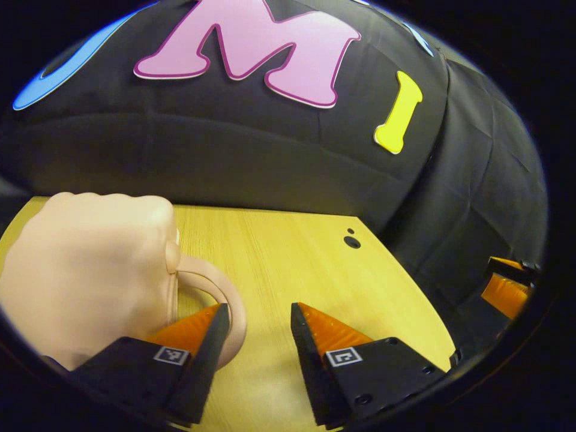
Q: Tell me how far into the scene the wooden table seen at <293, 252> sits, measured from the camera. Answer in millimeters. Number only.
A: 447
Q: Check which of the surface at <227, 155> and the surface at <370, 179> is farther from the camera.
A: surface at <370, 179>
Q: Tell me the distance from the camera to the surface at <371, 268>. Answer in millimeters. Number only.
A: 490
Q: Calculate the distance from the surface at <371, 268> to the wooden table seen at <293, 252>. Answer in millimeters. Number only.
A: 238
